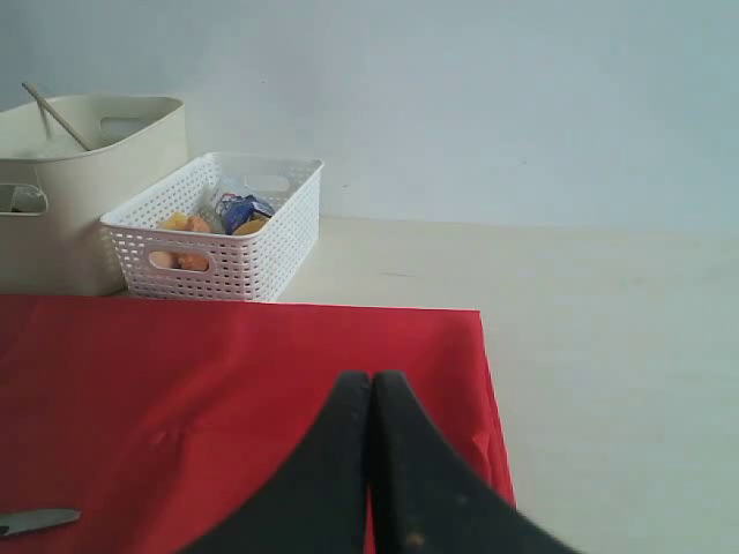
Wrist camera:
- I need to know: is the surface at (647, 448) over 18 cm from the camera?
- Yes
- Along the viewing direction, how far away is the surface at (318, 20)? A rough figure will do.
- 60 cm
- From the camera, how far is the surface at (441, 157)? A rough figure will do.
- 65 cm
- Please report the distance between the lens and the surface at (248, 219). A rough figure will do.
- 58 cm
- Is it the surface at (135, 369) or the surface at (546, 132) that's farther from the camera?
- The surface at (546, 132)
- Straight-line distance, the surface at (248, 219) to the surface at (441, 157)? A rough figure will do.
- 23 cm
- Is the separation between the surface at (244, 389) and the camera under 70 cm?
- Yes
- Estimate the true distance between the surface at (244, 389) and the surface at (318, 20). A rough figure will do.
- 39 cm
